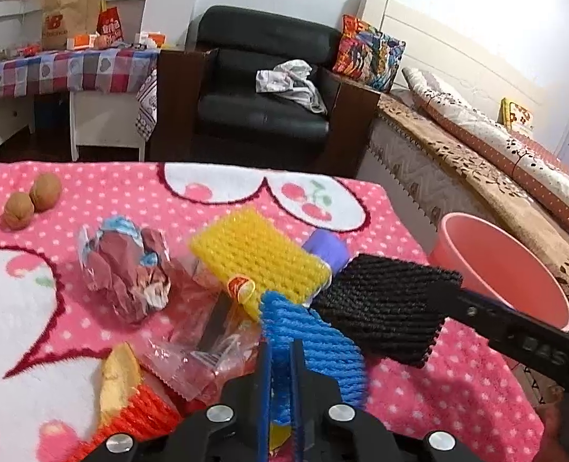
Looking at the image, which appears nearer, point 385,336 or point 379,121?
point 385,336

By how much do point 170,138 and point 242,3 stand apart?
1013 mm

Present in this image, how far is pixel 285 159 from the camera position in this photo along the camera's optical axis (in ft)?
4.475

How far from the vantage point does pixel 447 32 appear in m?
1.595

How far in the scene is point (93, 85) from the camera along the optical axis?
3.559 feet

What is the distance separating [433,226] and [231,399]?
37.82 inches

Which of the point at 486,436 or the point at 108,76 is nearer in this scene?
the point at 486,436

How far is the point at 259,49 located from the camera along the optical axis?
1512 mm

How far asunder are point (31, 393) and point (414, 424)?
9.61 inches

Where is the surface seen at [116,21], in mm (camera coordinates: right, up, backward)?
(-976, 1284, -1447)

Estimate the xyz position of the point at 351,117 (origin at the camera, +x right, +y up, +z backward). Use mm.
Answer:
(279, 480, -1291)

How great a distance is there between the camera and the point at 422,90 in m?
1.404

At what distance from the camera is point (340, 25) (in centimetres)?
166.6

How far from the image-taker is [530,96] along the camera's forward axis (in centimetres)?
184.4

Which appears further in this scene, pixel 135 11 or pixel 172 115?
pixel 135 11

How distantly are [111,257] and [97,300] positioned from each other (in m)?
0.035

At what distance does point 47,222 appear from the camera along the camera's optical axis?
0.803ft

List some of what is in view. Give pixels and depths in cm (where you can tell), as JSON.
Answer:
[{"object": "yellow net", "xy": [259, 251]}, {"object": "black armchair", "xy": [243, 110], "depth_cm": 123.8}, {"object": "blue foam net", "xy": [309, 347]}]
